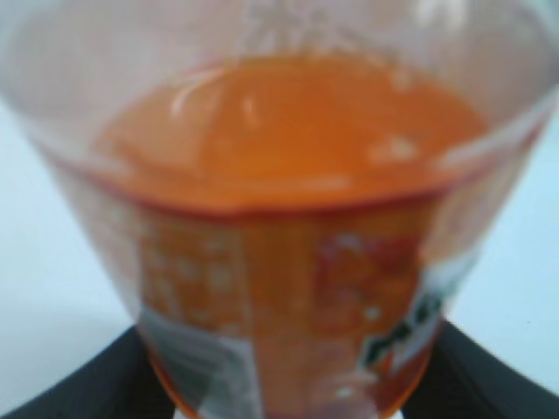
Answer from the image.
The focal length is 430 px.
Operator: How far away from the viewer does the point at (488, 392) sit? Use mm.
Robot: 72 mm
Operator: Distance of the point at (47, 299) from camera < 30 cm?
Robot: yes
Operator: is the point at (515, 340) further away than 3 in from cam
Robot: yes
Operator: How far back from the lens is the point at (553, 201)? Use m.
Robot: 0.243 m
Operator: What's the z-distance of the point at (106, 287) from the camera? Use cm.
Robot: 21.0 cm
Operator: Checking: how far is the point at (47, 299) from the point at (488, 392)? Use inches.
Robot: 7.8 in
